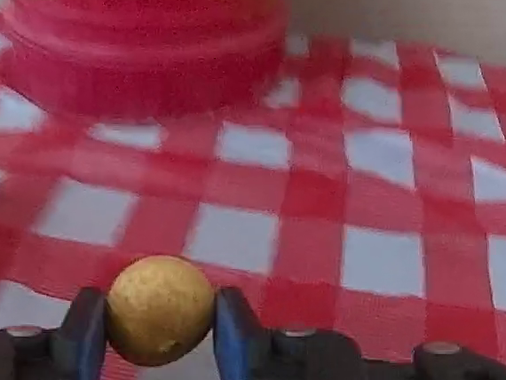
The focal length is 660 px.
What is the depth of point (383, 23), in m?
0.399
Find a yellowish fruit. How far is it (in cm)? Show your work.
Pixel: (159, 299)
Edge pixels: (160, 256), (160, 365)
Size in the image = 365 - 256 = 109 px
Actual size ~ 2.2 cm
Depth = focal length * actual size / size in the image = 660 * 2.2 / 109 = 13.3 cm
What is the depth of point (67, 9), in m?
0.286
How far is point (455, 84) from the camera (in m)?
0.337
